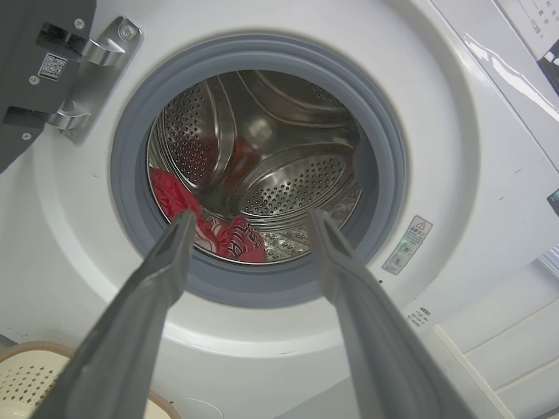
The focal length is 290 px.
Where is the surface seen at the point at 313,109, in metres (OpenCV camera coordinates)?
(0.075, -0.223, 0.644)

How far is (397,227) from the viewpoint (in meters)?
0.363

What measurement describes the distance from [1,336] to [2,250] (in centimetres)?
20.4

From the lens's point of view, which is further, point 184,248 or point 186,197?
point 186,197

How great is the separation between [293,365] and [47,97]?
0.456 meters

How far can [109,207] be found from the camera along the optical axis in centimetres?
34.4

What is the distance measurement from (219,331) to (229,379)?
0.090 m

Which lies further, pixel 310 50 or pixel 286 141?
pixel 286 141

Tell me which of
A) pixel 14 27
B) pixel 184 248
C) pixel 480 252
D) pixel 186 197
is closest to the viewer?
pixel 184 248

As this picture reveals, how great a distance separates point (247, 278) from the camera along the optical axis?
0.442 m

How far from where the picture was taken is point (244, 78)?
0.613 metres

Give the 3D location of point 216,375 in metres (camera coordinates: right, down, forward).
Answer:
(-0.100, 0.264, 0.455)

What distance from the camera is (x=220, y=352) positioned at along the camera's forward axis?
43.2 cm

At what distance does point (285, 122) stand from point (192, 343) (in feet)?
1.612

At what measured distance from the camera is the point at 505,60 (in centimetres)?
26.4

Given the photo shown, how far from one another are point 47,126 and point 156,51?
148mm

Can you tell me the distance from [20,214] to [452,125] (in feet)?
1.638

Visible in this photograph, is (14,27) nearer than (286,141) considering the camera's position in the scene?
Yes

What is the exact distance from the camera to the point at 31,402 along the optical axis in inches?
15.85

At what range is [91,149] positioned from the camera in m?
0.309

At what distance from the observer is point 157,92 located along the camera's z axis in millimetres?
283

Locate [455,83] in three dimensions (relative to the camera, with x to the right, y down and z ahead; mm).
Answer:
(166, -119, 277)

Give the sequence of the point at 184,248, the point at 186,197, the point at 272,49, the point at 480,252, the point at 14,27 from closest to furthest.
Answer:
the point at 184,248, the point at 14,27, the point at 272,49, the point at 480,252, the point at 186,197
